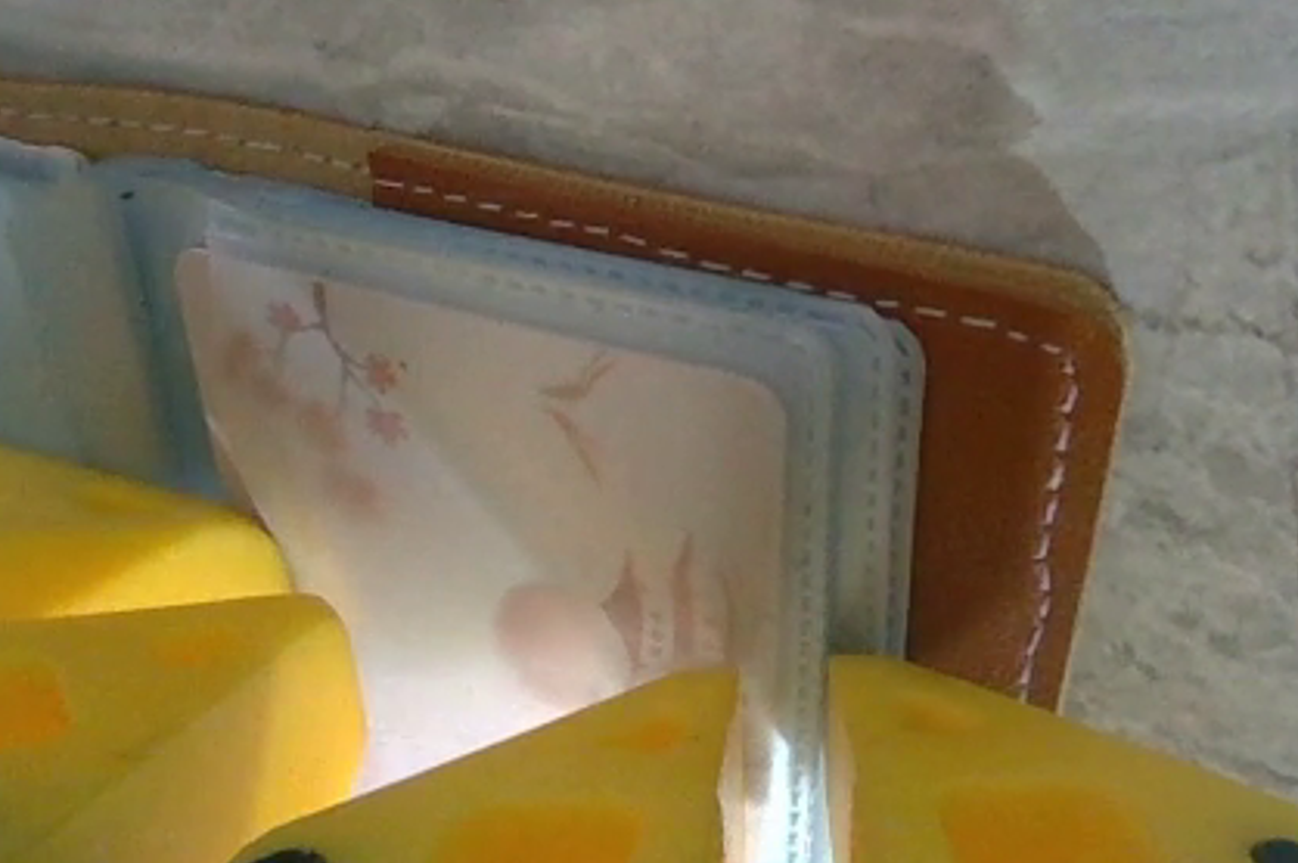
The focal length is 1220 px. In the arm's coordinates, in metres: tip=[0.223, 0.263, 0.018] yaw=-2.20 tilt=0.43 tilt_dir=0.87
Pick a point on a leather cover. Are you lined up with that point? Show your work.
Leather cover: pixel (1026, 336)
Spot straight below the gripper: (791, 718)
Offset right in the image ≈ 0.014 m
Offset up in the image ≈ 0.034 m
Image right, in the arm's axes = (cos(yaw), sin(yaw)) = (cos(-2.20), sin(-2.20)) = (-0.589, -0.808)
Image up, in the arm's axes = (-sin(yaw), cos(yaw)) = (0.808, -0.589)
Move = offset right * image right + offset up * image up = 0.014 * (-0.589, -0.808) + 0.034 * (0.808, -0.589) = (0.019, -0.031) m
Target = tip + move = (0.223, 0.263) + (0.019, -0.031) = (0.242, 0.232) m
Distance to move = sqrt(0.019^2 + (-0.031)^2) = 0.036 m
Lined up (within 0.02 m)? 0.036 >= 0.02, so no
